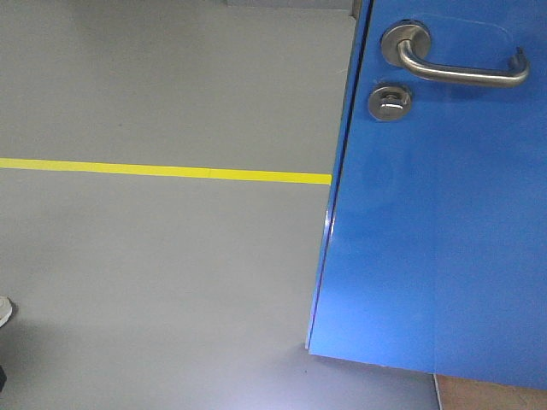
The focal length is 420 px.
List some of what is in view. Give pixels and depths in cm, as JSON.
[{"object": "white shoe", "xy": [6, 307], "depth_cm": 131.6}]
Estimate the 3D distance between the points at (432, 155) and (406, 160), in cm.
3.6
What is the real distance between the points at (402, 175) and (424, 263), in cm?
24.9
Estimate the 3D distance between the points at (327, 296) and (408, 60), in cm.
63.0
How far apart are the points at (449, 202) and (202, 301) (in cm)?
94.5
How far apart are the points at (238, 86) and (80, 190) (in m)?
0.906
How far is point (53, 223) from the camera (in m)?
1.616
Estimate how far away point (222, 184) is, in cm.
172.1
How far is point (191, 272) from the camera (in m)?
1.460
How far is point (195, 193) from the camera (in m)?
1.693
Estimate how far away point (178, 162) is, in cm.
180.0
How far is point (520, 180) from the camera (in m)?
0.610
